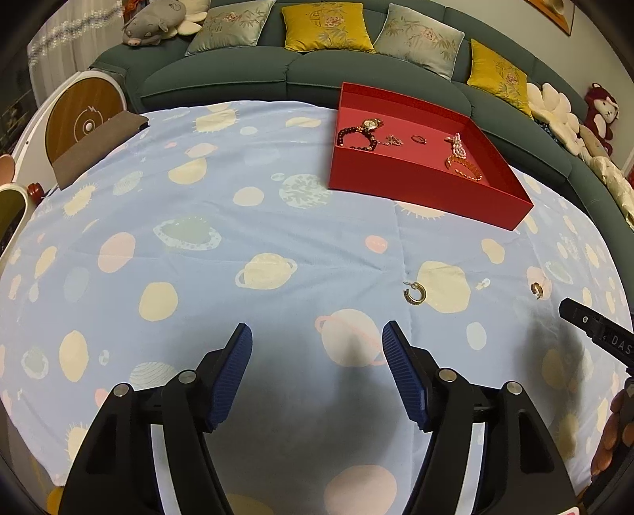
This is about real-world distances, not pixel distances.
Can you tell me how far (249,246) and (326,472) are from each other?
0.565ft

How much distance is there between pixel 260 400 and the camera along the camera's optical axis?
13.0 centimetres

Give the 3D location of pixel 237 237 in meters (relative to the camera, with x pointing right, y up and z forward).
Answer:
(-0.066, 0.023, 0.194)

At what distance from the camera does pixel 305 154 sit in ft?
0.871

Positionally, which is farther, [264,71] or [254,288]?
[264,71]

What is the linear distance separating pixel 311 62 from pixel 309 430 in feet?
3.278

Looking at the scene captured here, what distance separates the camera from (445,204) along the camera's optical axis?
0.226m

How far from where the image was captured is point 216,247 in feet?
0.614

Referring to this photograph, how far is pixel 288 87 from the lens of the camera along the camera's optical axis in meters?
0.713

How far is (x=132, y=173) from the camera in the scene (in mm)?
236

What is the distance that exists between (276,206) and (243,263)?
66 millimetres

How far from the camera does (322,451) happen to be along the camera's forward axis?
0.116 meters

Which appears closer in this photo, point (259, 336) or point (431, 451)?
point (431, 451)

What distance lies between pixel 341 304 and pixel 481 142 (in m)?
0.358

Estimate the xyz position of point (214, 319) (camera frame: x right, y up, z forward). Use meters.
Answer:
(-0.071, -0.036, 0.155)

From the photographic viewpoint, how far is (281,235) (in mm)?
199

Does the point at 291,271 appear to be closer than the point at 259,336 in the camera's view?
No

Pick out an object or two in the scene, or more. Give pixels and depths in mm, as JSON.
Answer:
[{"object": "gold watch", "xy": [371, 124], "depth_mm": 309}]
